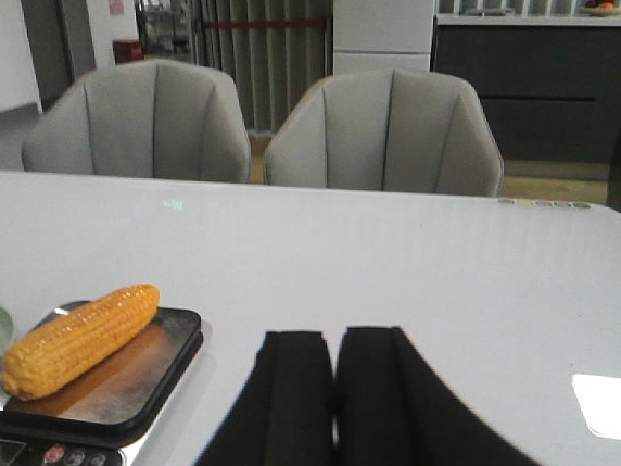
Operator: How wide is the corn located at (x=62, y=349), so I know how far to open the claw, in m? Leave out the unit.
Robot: 0.042
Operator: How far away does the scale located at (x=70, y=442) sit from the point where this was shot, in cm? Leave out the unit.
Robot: 36.0
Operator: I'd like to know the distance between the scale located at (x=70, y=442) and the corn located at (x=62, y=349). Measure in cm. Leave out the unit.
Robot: 6.2
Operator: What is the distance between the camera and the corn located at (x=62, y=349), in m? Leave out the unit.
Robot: 0.379
